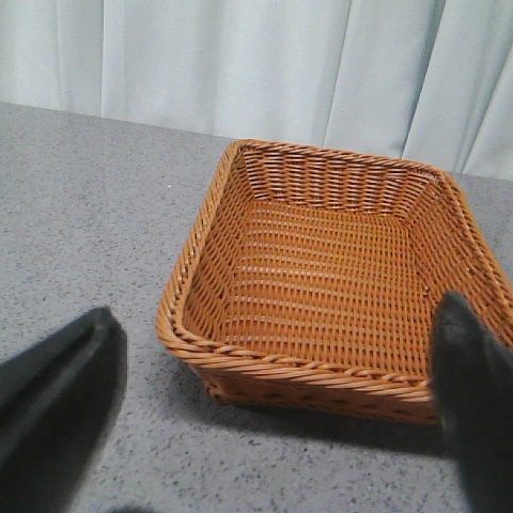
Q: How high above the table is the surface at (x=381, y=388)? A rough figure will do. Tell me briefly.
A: Its height is 6 centimetres.
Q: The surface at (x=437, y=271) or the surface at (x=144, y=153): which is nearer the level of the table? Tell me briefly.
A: It's the surface at (x=144, y=153).
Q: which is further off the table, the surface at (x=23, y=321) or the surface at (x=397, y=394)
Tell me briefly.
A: It's the surface at (x=397, y=394).
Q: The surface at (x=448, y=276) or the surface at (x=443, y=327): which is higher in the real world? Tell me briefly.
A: The surface at (x=443, y=327) is higher.
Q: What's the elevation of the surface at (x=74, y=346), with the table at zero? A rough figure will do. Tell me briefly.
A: It's 21 centimetres up.
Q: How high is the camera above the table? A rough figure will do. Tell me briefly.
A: It's 27 centimetres up.
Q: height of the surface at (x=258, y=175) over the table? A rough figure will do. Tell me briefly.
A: It's 4 centimetres up.
